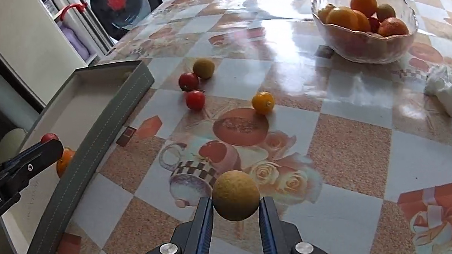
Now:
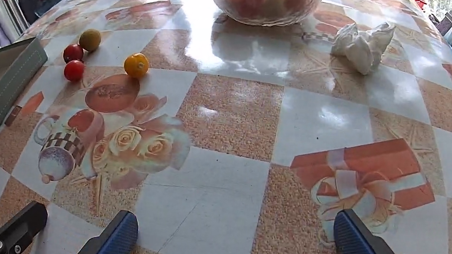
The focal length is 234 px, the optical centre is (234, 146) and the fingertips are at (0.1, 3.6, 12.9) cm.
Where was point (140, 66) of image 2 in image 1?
[269, 104]
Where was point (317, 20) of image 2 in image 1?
[410, 54]
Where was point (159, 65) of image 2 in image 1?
[282, 101]
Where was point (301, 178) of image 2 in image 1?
[404, 212]
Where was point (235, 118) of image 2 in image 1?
[355, 159]
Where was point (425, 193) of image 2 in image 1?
out of view
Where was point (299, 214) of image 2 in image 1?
[400, 240]
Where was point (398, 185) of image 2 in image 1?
out of view
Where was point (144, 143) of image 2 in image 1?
[282, 178]
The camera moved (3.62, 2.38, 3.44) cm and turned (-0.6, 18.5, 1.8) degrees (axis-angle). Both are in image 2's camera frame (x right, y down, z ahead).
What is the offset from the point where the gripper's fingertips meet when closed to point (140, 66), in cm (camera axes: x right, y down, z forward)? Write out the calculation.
In image 1: (269, 104)
Lens distortion: too large to triangulate
Depth by eye ≈ 16.2 cm
Right of the camera ≈ -7.2 cm
Down from the camera ≈ -6.2 cm
Offset = (right, down, depth) - fingertips = (-7.2, -6.2, 16.2) - (0.1, 3.6, 12.9) = (-7.3, -9.8, 3.3) cm
Between the fingers? no
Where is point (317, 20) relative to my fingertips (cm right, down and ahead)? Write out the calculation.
In image 1: (410, 54)
Lens distortion: too large to triangulate
Depth by eye ≈ 22.0 cm
Right of the camera ≈ 9.2 cm
Down from the camera ≈ -13.9 cm
Offset = (right, down, depth) - fingertips = (9.2, -13.9, 22.0) - (0.1, 3.6, 12.9) = (9.1, -17.5, 9.1) cm
Between the fingers? no
